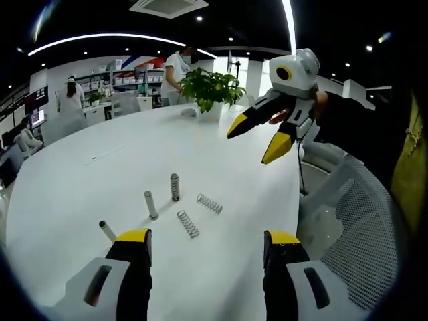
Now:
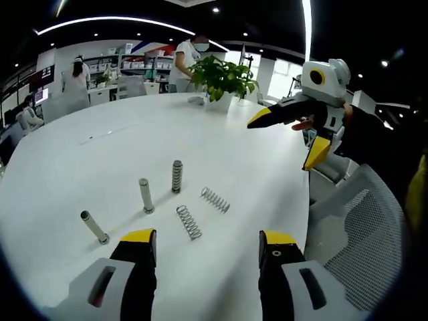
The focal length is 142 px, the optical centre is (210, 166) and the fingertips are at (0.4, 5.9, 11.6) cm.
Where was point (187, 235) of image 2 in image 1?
[187, 235]
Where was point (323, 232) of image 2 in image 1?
[314, 224]
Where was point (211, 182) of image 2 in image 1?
[205, 189]
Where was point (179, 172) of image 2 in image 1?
[176, 183]
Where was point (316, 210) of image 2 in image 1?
[306, 204]
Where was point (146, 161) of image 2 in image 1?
[147, 176]
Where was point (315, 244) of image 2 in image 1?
[307, 236]
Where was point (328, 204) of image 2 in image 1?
[316, 197]
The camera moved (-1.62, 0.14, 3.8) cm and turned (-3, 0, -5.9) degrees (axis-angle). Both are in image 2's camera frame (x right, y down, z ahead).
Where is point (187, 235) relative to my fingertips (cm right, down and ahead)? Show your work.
Same point in image 1: (187, 235)
Lens distortion: small
Without the rotation = (187, 235) rotated by (3, 0, 5.9) degrees = (181, 223)
Disparity in y = 223 - 235 = -12 px
Pixels from centre = 223 - 166 = 57 px
Depth = (focal length * move down - pixels from centre * move ahead) / disparity = (142 * 0.14 - 57 * 3.8) / (-12) = (19.88 - 216.6) / (-12) = -196.72 / (-12) = 16.4 cm
Right of the camera: about -3.0 cm
Down from the camera: about 8.8 cm
Offset = (right, down, depth) - fingertips = (-3.0, 8.8, 16.4) - (0.4, 5.9, 11.6) = (-3.4, 2.9, 4.8) cm
Between the fingers? no
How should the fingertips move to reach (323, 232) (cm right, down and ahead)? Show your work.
Same point in image 1: (314, 224)
Lens distortion: too large to triangulate
Estimated depth: about 18.4 cm
Right of the camera: about 21.5 cm
Down from the camera: about 12.6 cm
Offset = (right, down, depth) - fingertips = (21.5, 12.6, 18.4) - (0.4, 5.9, 11.6) = (21.1, 6.7, 6.8) cm
Between the fingers? no
